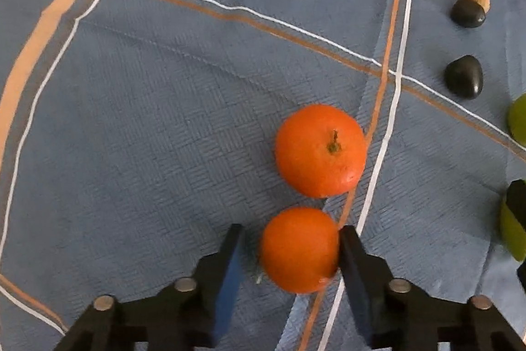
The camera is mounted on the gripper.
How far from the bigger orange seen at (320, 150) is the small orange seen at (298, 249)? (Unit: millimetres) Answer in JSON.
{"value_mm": 38}

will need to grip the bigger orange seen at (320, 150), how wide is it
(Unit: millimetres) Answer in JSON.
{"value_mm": 38}

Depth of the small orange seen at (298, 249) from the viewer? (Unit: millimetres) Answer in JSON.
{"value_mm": 102}

